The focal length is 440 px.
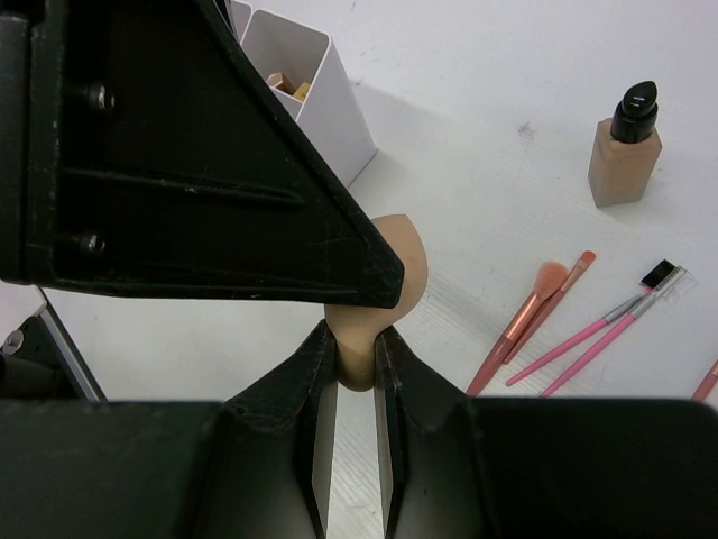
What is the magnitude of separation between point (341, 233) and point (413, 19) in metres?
0.468

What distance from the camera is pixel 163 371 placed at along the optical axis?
416 mm

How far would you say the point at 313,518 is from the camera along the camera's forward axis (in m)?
0.081

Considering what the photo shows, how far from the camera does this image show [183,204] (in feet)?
0.322

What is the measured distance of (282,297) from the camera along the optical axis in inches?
4.29

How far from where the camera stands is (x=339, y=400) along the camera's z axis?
34.5 cm

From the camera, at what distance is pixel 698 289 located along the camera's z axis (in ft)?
0.954

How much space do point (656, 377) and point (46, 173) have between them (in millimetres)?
331

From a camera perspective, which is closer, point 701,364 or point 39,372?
point 701,364

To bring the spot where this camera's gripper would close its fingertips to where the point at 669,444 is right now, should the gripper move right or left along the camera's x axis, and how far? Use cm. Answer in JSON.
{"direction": "right", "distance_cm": 2.2}

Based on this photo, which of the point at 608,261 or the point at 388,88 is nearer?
the point at 608,261

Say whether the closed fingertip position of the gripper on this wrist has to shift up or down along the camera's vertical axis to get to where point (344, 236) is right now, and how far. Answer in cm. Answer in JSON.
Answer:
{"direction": "up", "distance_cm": 2.9}

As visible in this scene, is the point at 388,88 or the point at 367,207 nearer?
the point at 367,207

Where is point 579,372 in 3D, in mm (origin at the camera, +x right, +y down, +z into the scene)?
(151, 70, 296)

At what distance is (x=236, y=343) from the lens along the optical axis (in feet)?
1.312

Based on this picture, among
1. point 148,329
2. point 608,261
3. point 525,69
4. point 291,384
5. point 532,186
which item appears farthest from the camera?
point 148,329

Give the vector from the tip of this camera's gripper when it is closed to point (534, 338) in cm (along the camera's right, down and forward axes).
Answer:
(12.8, 3.0, 16.5)

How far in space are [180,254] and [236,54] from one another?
1.77 inches

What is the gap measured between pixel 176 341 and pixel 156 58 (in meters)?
0.378

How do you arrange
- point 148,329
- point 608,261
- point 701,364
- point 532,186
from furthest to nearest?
point 148,329 > point 532,186 > point 608,261 > point 701,364

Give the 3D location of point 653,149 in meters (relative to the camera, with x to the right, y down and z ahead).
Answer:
(0.188, -0.074, 0.275)

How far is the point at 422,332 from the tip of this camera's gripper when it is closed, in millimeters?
204

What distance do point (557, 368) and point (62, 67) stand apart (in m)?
0.312

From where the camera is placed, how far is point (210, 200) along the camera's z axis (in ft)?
0.327

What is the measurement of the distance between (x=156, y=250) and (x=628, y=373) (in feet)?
0.983

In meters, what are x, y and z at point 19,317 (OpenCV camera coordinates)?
(-0.395, 0.058, 0.515)

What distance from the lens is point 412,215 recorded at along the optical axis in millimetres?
390
